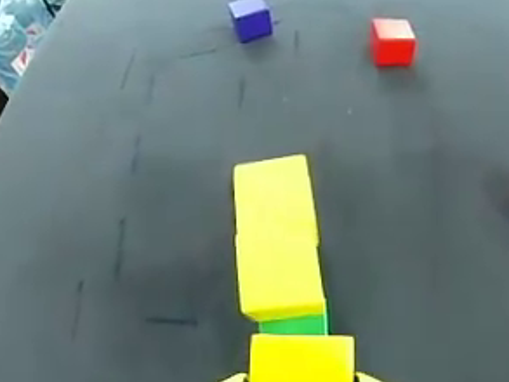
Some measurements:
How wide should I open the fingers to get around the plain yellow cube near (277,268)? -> 2.9cm
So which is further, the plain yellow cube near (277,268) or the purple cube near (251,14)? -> The purple cube
